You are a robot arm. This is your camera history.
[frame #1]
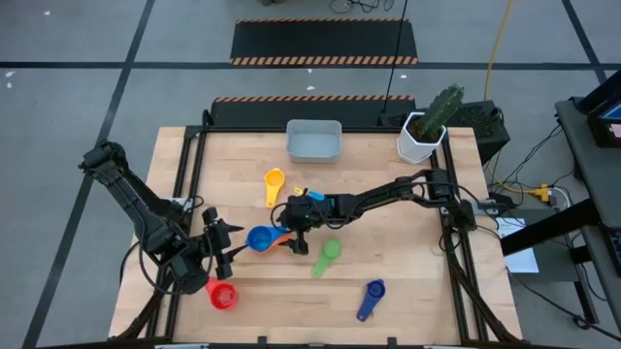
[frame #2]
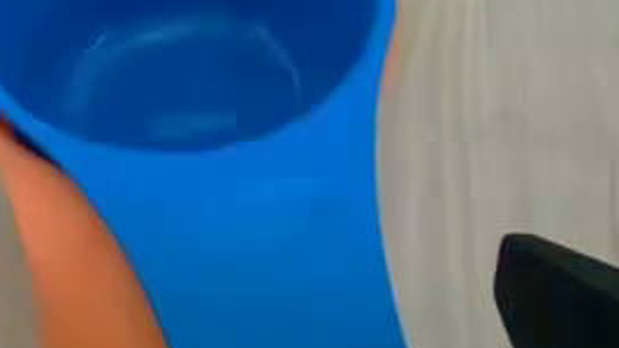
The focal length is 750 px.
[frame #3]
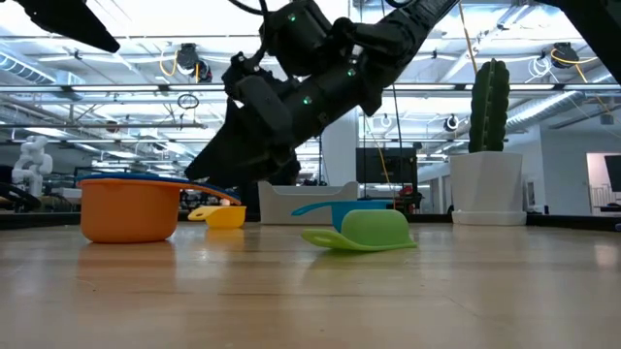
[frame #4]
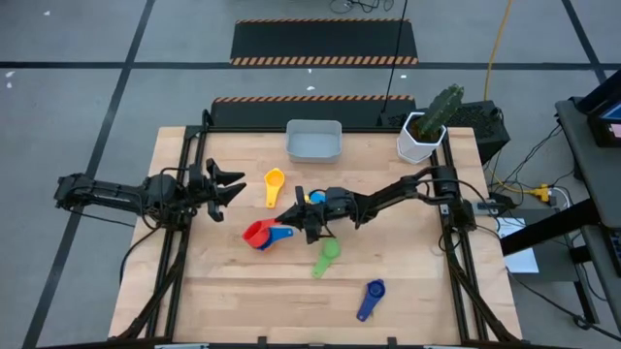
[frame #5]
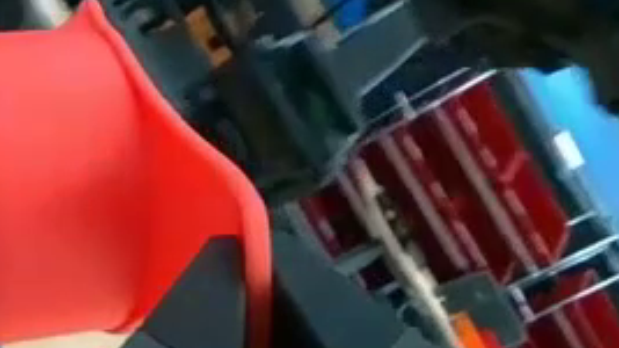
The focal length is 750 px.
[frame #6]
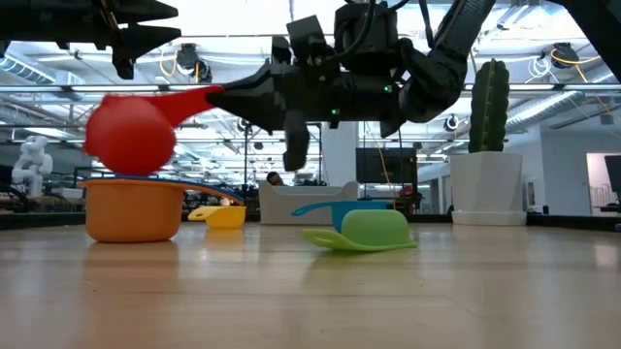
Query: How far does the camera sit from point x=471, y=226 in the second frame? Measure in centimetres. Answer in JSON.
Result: {"value_cm": 17}
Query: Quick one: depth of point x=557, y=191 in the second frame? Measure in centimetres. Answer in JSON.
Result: {"value_cm": 18}
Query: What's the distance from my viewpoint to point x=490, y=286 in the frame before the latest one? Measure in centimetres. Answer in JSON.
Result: {"value_cm": 379}
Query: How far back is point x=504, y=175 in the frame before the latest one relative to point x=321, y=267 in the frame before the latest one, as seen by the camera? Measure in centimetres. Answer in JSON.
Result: {"value_cm": 408}
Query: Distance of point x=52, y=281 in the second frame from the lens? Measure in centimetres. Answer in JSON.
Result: {"value_cm": 11}
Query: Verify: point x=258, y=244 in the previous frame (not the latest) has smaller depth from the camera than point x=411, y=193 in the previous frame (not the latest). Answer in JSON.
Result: {"value": true}
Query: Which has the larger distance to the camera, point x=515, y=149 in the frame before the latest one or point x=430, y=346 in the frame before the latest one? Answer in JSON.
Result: {"value": "point x=515, y=149 in the frame before the latest one"}
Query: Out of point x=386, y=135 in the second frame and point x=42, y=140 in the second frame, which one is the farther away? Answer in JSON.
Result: {"value": "point x=386, y=135 in the second frame"}
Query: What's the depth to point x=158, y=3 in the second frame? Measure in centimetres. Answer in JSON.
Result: {"value_cm": 17}
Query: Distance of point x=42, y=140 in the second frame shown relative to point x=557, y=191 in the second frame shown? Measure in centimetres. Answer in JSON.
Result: {"value_cm": 12}
